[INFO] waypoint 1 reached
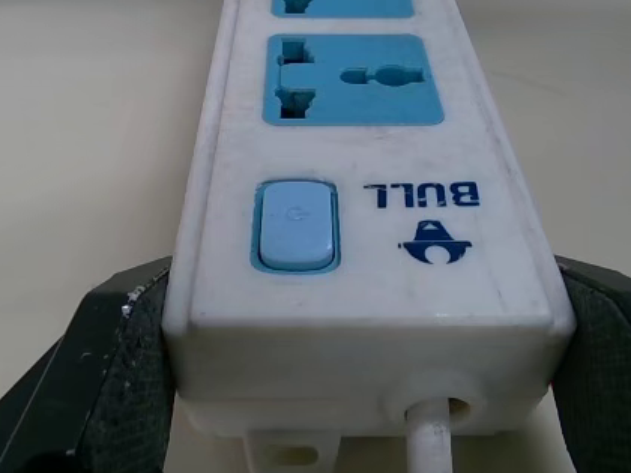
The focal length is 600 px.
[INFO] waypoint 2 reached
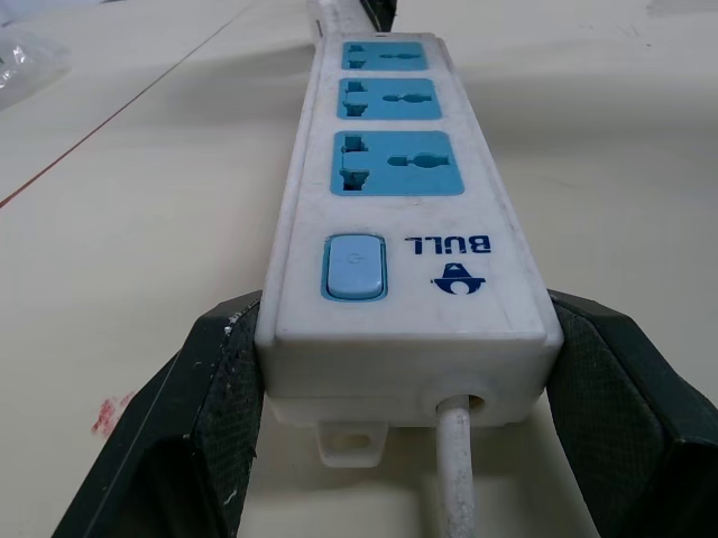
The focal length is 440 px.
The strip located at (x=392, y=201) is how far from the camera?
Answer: roughly 10.4 centimetres
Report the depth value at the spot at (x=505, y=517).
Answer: roughly 8.3 centimetres
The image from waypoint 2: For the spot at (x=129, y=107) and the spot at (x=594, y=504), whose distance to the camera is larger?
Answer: the spot at (x=129, y=107)
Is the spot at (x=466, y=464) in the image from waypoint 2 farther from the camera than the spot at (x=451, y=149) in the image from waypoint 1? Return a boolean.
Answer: false
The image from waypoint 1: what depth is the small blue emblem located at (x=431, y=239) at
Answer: roughly 8.6 centimetres
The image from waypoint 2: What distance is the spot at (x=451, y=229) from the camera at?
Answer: roughly 9.6 centimetres
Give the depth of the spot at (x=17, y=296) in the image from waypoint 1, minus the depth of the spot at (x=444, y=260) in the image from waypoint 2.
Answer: 2.9 centimetres
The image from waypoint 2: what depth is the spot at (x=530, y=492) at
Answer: roughly 8.5 centimetres
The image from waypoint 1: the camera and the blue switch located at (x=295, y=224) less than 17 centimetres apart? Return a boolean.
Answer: true
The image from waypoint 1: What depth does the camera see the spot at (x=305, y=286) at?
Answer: roughly 8.1 centimetres
